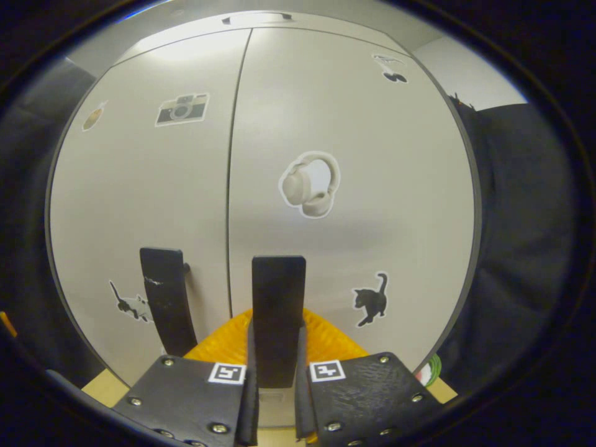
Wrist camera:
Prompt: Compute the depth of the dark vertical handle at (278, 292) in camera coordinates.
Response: Roughly 9.8 centimetres

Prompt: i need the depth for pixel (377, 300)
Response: Roughly 12.9 centimetres

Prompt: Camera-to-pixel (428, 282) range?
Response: Roughly 13.5 centimetres

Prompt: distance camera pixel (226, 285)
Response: Roughly 11.3 centimetres

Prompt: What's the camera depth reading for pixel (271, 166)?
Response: Roughly 11.4 centimetres

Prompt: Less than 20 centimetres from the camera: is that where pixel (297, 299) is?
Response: Yes

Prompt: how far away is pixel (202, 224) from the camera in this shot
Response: Roughly 10.9 centimetres

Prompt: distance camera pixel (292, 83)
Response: Roughly 11.5 centimetres

